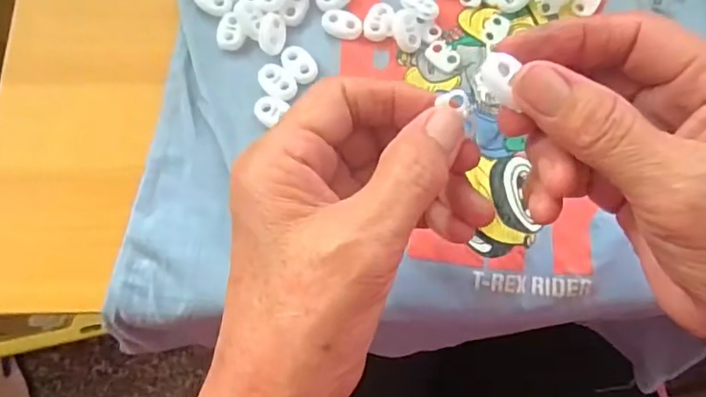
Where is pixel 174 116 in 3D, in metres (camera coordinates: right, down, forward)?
(-0.092, -0.042, 0.285)

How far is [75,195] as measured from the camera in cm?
30.7

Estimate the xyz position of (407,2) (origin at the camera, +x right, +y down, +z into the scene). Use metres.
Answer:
(0.030, -0.108, 0.300)

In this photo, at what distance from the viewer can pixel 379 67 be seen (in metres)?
0.295

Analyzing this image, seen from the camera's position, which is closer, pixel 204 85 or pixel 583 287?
pixel 583 287

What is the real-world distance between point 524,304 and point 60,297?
9.46 inches

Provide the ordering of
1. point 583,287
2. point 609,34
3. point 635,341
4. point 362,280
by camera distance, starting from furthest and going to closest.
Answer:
point 635,341
point 583,287
point 609,34
point 362,280

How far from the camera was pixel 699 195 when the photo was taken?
0.161 metres

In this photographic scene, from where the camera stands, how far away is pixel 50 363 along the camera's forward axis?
2.521ft

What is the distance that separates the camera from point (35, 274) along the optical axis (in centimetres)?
28.9

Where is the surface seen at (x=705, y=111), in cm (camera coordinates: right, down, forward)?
(11.5, -2.8, 17.7)

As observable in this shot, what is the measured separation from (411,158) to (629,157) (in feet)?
0.223

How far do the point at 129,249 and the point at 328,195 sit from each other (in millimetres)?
126

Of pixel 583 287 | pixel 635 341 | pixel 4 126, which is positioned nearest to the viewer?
pixel 583 287

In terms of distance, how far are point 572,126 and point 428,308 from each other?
0.118 m

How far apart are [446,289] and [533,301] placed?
0.135ft

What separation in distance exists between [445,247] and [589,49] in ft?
0.372

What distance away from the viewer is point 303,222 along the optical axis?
0.173m

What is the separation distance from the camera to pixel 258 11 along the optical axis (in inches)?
11.57

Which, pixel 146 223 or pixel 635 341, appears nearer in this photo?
pixel 146 223

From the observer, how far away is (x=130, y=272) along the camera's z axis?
262mm

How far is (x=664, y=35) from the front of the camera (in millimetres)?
182

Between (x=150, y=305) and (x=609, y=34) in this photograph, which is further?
(x=150, y=305)
